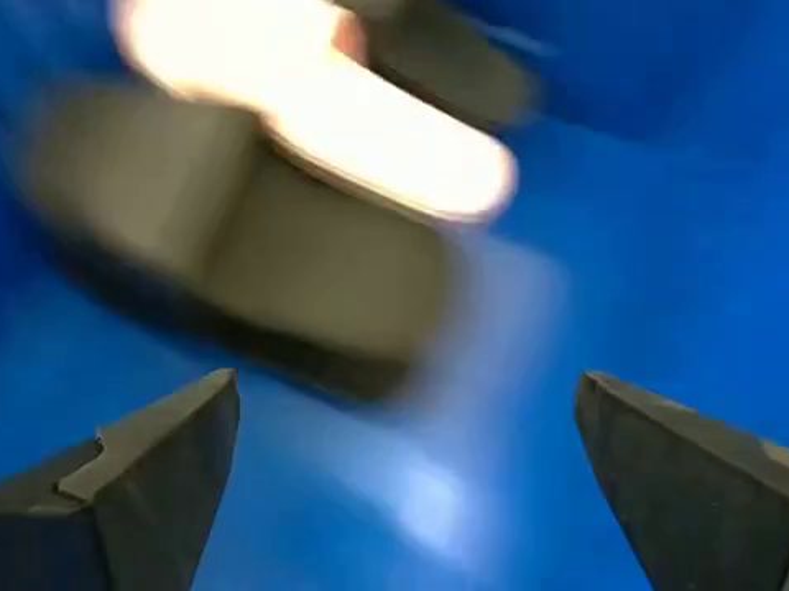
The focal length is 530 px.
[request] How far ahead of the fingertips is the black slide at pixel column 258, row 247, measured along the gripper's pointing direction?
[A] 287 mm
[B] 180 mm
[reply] [B] 180 mm
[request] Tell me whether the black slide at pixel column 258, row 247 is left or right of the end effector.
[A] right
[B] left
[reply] [B] left
